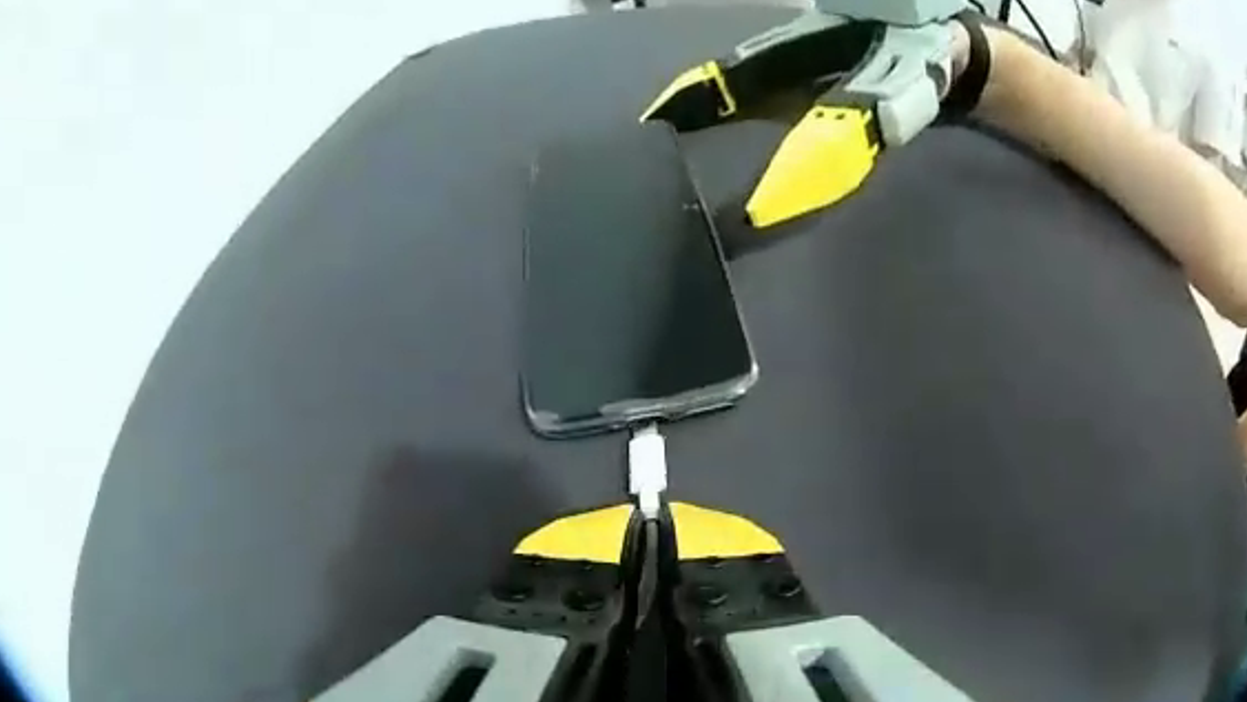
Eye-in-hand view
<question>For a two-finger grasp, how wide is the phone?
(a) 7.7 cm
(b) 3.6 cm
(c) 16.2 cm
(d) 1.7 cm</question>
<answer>a</answer>
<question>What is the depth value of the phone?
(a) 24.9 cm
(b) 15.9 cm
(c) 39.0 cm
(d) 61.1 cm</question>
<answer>b</answer>
